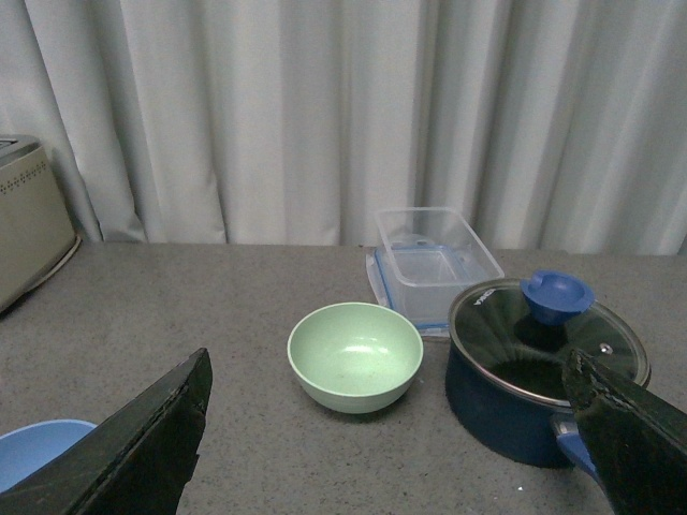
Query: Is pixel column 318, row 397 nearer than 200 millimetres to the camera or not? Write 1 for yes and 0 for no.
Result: 0
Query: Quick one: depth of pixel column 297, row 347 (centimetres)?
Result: It's 43.0 centimetres away.
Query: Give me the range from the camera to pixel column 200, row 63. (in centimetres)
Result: It's 58.3 centimetres away.
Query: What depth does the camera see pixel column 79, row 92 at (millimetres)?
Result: It's 574 millimetres away.
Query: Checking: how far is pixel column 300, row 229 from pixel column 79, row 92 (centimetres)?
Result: The distance is about 35.8 centimetres.
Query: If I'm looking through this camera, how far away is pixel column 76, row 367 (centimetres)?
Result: Somewhere near 47.5 centimetres.
